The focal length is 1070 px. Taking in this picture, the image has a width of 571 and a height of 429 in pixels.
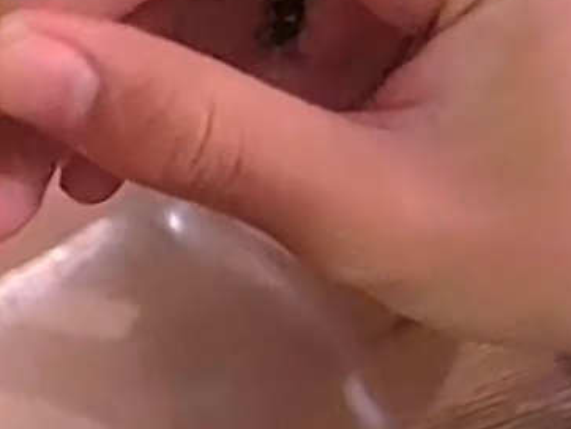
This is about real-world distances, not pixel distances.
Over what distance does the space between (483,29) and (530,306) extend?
44 mm

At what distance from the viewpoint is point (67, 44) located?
0.443 feet

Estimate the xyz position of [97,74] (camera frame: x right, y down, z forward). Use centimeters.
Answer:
(-2.3, -1.7, 13.7)

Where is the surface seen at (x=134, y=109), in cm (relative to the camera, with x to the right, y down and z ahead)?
(-1.9, -1.3, 13.8)

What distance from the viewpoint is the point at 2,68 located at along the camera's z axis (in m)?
0.133

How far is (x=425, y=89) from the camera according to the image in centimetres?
15.3

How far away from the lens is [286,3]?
0.561ft

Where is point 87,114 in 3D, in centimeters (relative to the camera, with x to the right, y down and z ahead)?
(-2.4, -1.2, 13.8)

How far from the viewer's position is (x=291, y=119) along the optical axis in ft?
0.481

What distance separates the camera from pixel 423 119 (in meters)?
0.153

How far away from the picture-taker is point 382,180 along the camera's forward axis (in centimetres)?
14.8

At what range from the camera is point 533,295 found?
162mm

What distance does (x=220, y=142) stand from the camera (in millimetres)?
141
